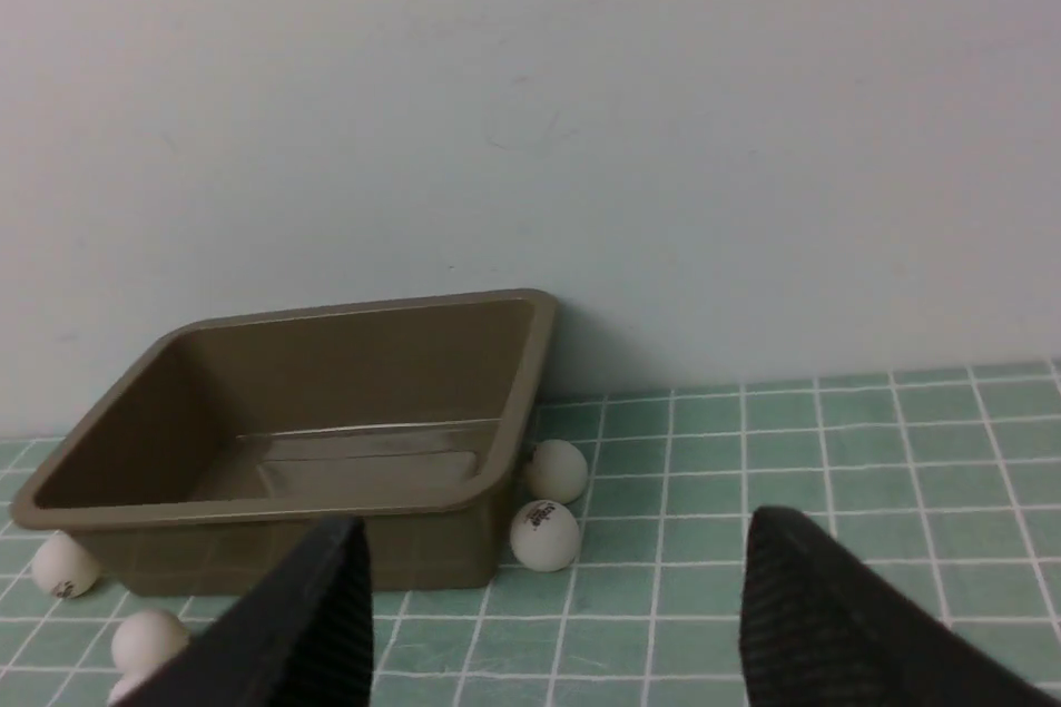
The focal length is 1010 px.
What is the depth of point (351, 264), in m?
0.716
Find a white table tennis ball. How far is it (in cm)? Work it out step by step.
Location: (546, 536)
Edge pixels: (544, 500), (544, 571)
Size in pixels = 571 - 500 = 71 px
True size ≈ 3.9 cm
Distance = focal length · true size / size in pixels = 1010 · 3.9 / 71 = 55.5 cm
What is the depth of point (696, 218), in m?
0.649
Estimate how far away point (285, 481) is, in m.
0.717
